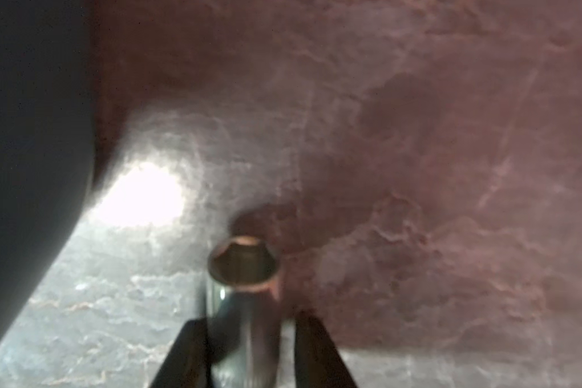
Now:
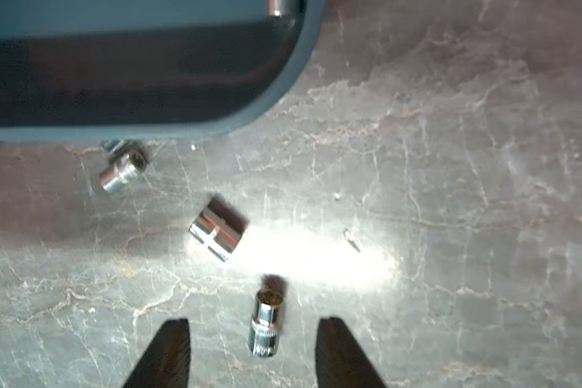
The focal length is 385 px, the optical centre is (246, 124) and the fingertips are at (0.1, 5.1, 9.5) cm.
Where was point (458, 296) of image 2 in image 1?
out of view
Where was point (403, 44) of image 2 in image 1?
[322, 226]
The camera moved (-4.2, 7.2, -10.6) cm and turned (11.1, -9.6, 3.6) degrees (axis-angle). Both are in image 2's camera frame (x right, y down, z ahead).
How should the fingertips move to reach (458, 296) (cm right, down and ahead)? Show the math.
Same point in image 1: out of view, so can't triangulate
Depth by eye ≈ 19.4 cm
Right of the camera ≈ 10.7 cm
Down from the camera ≈ 8.1 cm
Offset = (right, down, depth) − fingertips = (10.7, 8.1, 19.4) − (0.1, 5.1, 9.5) = (10.6, 3.0, 9.9) cm
If I closed now, would that point be between the fingertips? no
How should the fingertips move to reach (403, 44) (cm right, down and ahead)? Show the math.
Same point in image 1: (322, 226)
Lens distortion: small
Corrected for the turn = (322, 226) rotated by (-11.1, 9.6, -3.6) degrees = (411, 311)
Parallax in y = 311 − 44 = 267 px
Pixels from centre = 311 − 124 = 187 px
Depth = (focal length × move down − pixels from centre × move ahead) ÷ parallax = (385 × 7.2 − 187 × (-10.6)) ÷ 267 = (2772 − (-1982.2)) ÷ 267 = 4754.2 ÷ 267 = 17.8 cm
Right of the camera ≈ 7.3 cm
Down from the camera ≈ -3.5 cm
Offset = (right, down, depth) − fingertips = (7.3, -3.5, 17.8) − (0.1, 5.1, 9.5) = (7.2, -8.6, 8.3) cm
If I closed now, would that point be between the fingertips? no
